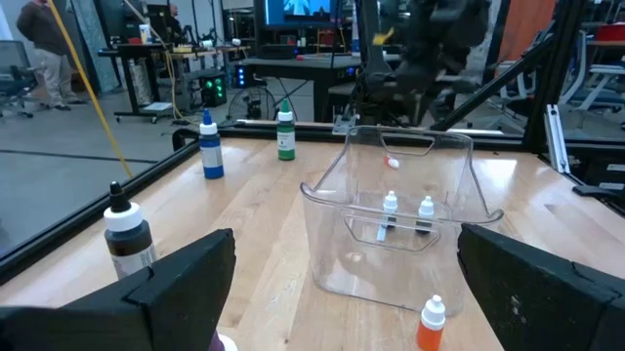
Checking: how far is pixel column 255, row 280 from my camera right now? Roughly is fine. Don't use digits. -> Thirty-two centimetres
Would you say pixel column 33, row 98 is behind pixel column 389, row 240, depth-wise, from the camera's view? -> Yep
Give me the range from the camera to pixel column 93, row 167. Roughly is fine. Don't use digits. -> Two hundred sixty-three centimetres
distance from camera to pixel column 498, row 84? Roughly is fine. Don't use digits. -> Sixty-four centimetres
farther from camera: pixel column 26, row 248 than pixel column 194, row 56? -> Nope
